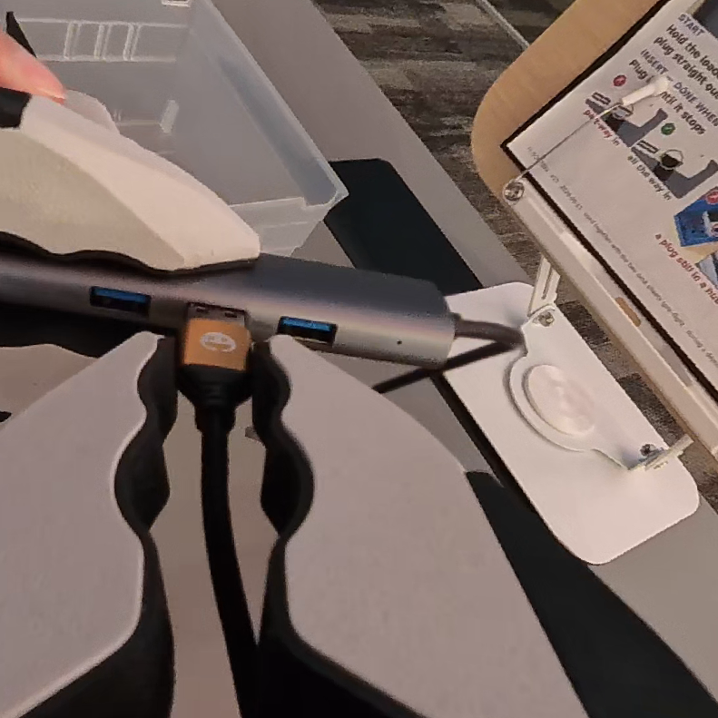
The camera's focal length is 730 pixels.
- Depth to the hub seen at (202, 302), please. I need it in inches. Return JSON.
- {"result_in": 5.9}
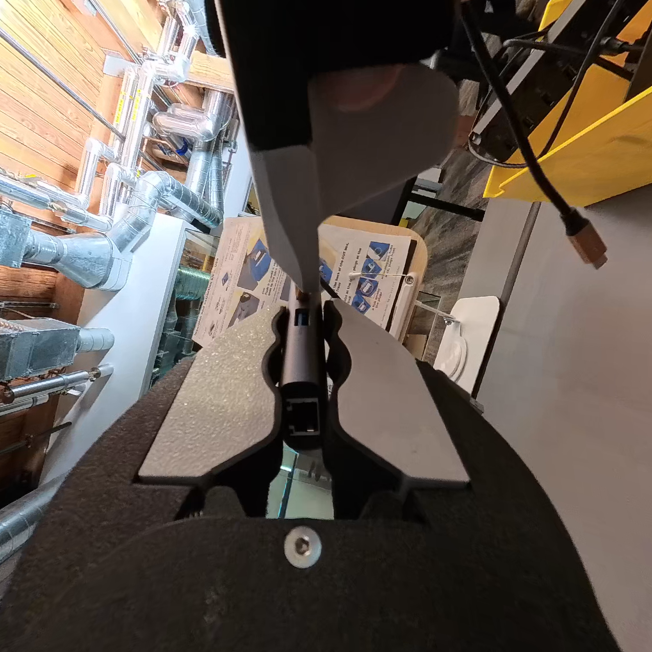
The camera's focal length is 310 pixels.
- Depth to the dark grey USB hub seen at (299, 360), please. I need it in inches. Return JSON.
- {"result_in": 3.7}
